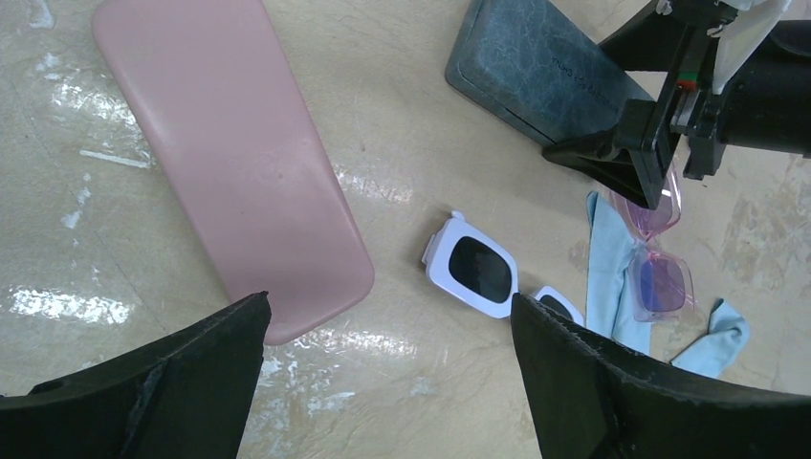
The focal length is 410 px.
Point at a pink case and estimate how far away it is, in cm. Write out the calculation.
Pixel: (192, 53)
Opposite edges: (171, 184), (307, 112)
Apparent size = sqrt((307 - 171)**2 + (184 - 112)**2) = 154 px
Actual size ~ 6.7 cm
Depth = focal length * actual size / apparent size = 410 * 6.7 / 154 = 17.8 cm
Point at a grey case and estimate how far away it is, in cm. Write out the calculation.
Pixel: (531, 69)
Opposite edges: (509, 124), (577, 27)
Apparent size = sqrt((577 - 509)**2 + (124 - 27)**2) = 118 px
Actual size ~ 7.4 cm
Depth = focal length * actual size / apparent size = 410 * 7.4 / 118 = 25.7 cm
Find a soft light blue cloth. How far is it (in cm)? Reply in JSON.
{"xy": [708, 356], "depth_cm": 40.4}
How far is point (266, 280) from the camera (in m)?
0.19
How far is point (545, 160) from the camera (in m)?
0.30
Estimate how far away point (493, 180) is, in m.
0.28
